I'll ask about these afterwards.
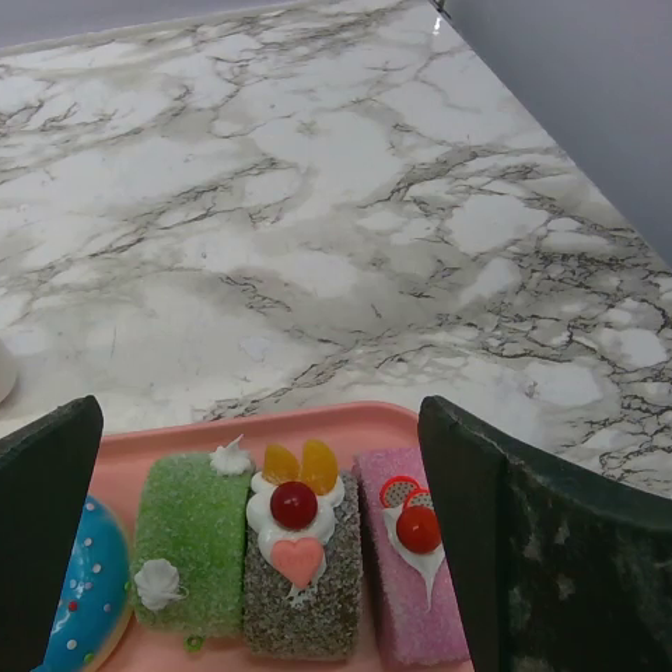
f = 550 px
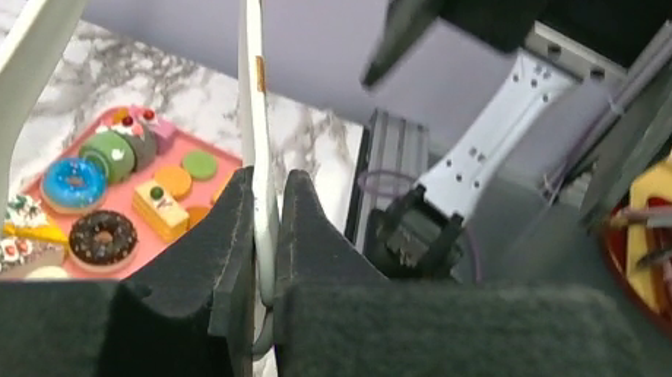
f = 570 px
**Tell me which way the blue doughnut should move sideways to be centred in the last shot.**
Right.

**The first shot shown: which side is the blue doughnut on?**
Left.

